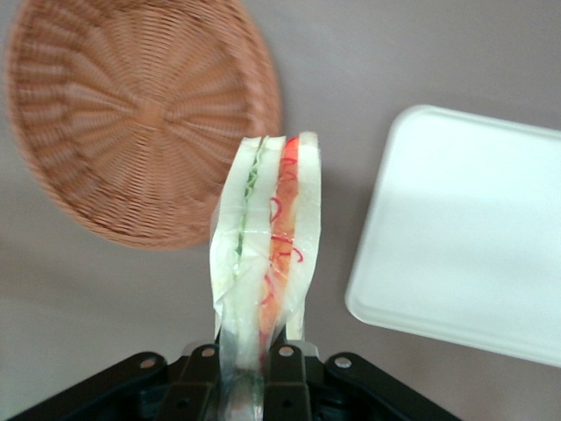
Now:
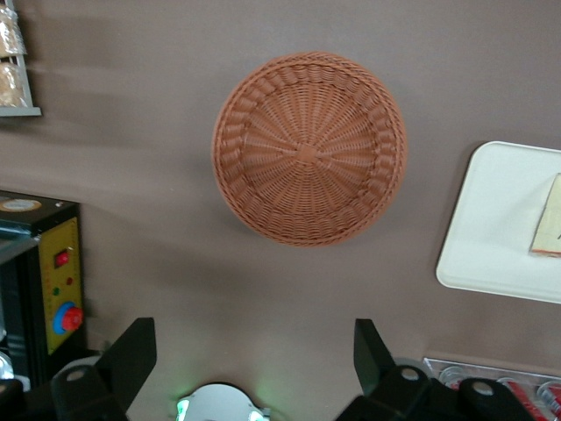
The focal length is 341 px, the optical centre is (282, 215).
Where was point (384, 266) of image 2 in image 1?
hidden
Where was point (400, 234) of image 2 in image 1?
hidden
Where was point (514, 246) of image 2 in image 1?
[460, 268]
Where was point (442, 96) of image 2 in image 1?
[346, 34]
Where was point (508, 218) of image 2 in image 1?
[450, 227]
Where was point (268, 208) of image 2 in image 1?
[106, 191]
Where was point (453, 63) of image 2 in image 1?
out of view
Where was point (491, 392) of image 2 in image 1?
on the gripper
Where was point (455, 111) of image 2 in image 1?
[366, 59]
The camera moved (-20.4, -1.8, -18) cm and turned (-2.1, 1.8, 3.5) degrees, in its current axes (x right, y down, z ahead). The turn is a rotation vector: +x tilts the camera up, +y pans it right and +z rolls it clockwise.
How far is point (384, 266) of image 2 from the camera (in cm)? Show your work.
Match in image 1: hidden, so can't triangulate
Estimated depth: about 62.1 cm
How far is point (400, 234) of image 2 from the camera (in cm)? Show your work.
Match in image 1: hidden, so can't triangulate
Estimated depth: about 60.1 cm
